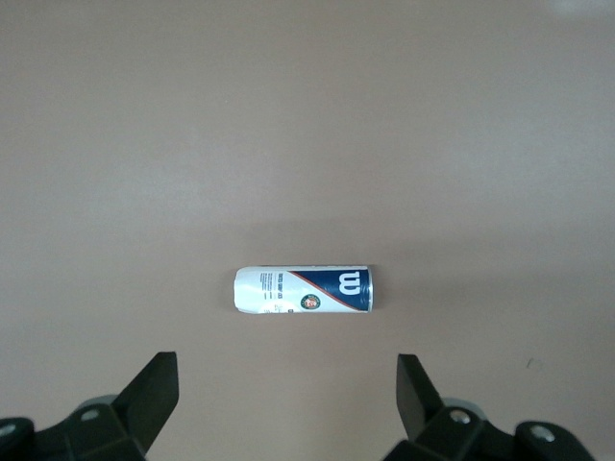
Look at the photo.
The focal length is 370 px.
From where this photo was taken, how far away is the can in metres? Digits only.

0.560

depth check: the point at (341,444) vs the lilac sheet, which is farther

no lilac sheet in view

